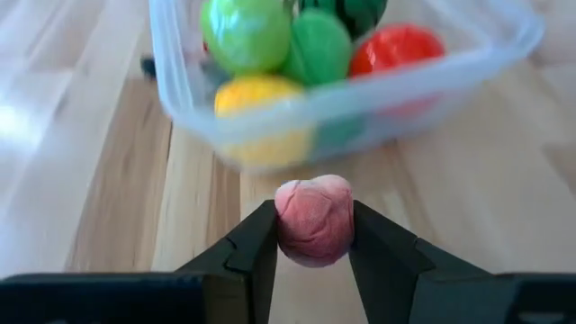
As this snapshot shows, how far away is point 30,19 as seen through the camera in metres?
0.27

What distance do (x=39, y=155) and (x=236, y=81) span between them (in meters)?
0.14

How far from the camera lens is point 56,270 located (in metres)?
0.14

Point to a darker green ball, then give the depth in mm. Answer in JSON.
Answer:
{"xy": [317, 47], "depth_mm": 158}

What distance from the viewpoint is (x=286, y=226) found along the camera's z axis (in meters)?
0.09

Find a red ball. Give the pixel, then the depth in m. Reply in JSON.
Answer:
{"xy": [394, 48], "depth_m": 0.160}

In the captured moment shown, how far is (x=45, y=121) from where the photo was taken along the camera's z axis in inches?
7.83

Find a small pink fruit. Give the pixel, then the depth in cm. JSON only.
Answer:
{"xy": [313, 220], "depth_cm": 9.1}

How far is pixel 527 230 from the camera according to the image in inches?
5.76

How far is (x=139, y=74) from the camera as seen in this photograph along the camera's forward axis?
22.3 centimetres

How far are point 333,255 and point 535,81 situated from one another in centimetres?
21.7

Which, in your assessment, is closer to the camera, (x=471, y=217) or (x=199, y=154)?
(x=471, y=217)

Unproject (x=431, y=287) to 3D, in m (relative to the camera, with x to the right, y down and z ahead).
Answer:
(0.027, 0.023, 0.055)

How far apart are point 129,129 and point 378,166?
162 mm

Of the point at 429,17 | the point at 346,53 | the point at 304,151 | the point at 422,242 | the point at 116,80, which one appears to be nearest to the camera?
the point at 422,242

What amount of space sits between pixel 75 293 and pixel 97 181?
16.3cm

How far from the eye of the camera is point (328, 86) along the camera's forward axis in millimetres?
164

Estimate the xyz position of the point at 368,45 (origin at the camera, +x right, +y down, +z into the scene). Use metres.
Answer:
(0.045, -0.069, 0.168)

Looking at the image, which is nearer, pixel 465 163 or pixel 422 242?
pixel 422 242

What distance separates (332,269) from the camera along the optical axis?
13.8cm
